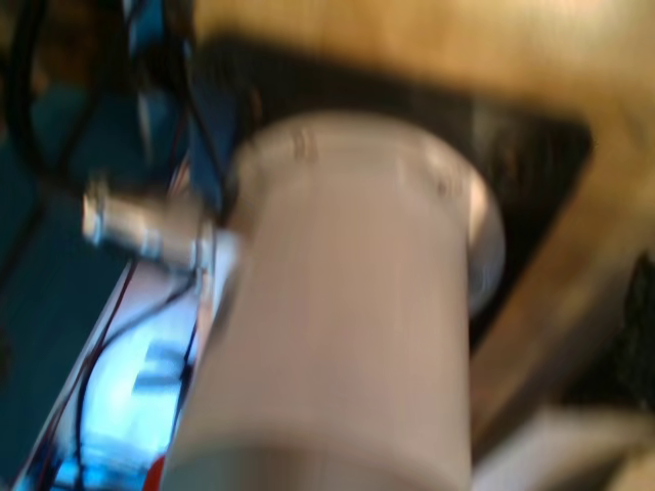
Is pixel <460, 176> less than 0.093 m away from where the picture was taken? no
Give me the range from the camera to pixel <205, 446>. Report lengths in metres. 0.156 m
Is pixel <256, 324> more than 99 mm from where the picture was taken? yes
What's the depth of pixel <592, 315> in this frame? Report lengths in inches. 11.3 in
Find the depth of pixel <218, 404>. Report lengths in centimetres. 16.4 cm
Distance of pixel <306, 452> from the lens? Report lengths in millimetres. 147 mm
